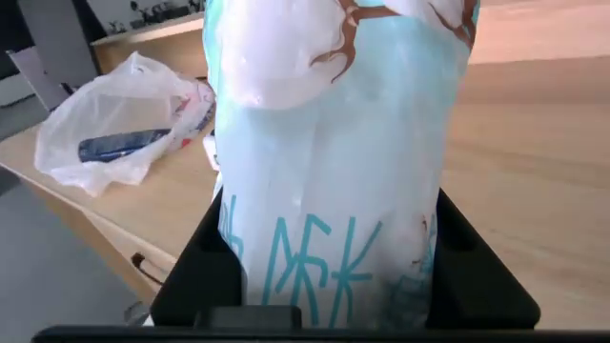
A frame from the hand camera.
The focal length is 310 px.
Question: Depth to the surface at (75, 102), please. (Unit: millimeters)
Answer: 591 millimeters

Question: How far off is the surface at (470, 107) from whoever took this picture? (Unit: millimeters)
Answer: 428 millimeters

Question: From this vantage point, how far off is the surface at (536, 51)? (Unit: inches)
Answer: 17.9 inches

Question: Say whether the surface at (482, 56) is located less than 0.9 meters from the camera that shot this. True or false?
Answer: true

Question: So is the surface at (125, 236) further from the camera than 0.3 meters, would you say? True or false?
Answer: true

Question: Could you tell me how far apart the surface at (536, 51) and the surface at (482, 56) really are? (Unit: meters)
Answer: 0.069 meters

